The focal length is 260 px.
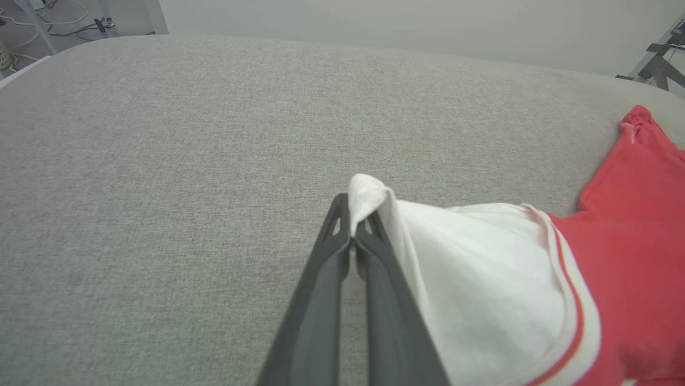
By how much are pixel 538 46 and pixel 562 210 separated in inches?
24.70

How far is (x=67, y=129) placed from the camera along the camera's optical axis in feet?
0.64

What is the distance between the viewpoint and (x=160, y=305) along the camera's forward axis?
128 mm

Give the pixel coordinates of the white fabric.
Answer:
[481,279]

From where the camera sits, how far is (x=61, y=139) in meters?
0.19

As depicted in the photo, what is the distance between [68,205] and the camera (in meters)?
0.15

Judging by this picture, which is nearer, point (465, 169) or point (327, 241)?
point (327, 241)

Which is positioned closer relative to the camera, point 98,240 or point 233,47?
point 98,240

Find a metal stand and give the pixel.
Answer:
[661,64]

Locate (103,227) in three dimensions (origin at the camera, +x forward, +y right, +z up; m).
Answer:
(0.148, -0.142, -0.026)

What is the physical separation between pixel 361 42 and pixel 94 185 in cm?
57.2

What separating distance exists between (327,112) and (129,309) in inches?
7.60

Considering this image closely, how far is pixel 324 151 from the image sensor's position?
0.20 metres

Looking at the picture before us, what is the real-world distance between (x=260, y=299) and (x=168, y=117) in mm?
171

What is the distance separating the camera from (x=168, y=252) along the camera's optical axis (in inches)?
5.67

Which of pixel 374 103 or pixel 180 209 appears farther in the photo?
pixel 374 103

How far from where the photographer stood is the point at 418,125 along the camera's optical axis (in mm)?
238

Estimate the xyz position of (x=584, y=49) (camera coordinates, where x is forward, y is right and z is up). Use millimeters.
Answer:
(622, 602, 336)

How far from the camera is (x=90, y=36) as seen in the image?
1.07m
